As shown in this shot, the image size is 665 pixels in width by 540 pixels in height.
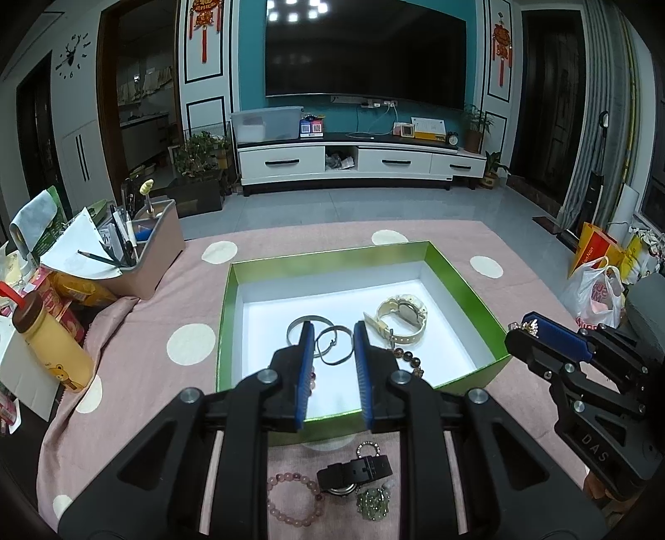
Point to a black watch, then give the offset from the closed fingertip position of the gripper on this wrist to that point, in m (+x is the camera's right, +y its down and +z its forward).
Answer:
[354,472], offset (0.016, 0.110, 0.002)

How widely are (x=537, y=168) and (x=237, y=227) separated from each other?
3020mm

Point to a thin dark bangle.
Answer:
(333, 349)

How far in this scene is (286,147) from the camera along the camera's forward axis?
5.224 feet

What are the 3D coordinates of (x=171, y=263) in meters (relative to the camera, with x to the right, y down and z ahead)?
(-0.303, 0.000, 0.412)

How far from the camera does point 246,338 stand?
11.66 inches

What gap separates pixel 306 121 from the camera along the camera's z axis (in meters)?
1.606

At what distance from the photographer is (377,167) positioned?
1.783 metres

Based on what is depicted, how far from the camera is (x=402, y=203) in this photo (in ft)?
5.622

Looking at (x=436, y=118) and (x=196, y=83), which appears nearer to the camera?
(x=196, y=83)

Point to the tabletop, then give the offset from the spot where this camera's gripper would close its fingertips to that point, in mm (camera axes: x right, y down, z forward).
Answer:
(137, 328), offset (-290, 63, 160)

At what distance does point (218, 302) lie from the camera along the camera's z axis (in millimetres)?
346

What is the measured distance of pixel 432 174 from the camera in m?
1.869

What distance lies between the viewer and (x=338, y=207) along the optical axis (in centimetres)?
163.4

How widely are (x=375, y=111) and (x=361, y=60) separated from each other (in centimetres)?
46.3

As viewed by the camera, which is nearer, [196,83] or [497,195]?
[196,83]

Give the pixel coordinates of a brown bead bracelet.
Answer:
(407,357)

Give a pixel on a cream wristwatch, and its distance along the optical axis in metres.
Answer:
(401, 318), 0.326 metres

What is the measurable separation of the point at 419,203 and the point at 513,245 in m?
0.735

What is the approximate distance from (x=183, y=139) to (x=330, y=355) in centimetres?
212.8

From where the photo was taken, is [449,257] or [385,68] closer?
[449,257]

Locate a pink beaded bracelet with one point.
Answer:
(294,501)

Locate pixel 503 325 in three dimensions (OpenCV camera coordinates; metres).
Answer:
(0.254, 0.092, 0.308)
